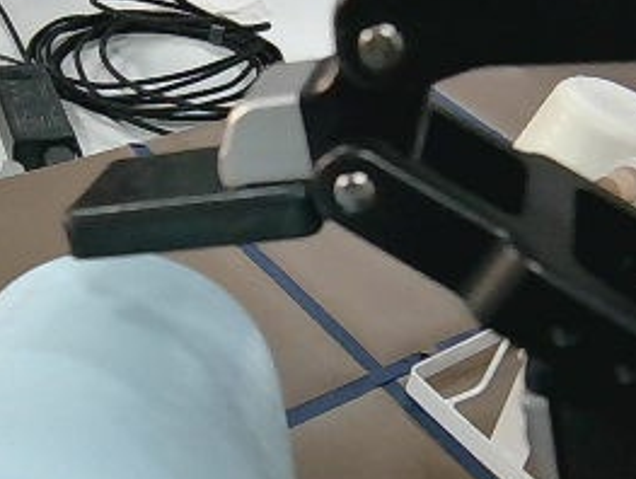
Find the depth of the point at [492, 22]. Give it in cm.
13.1 cm
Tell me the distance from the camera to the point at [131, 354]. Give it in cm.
16.2 cm
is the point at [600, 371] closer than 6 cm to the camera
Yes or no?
No
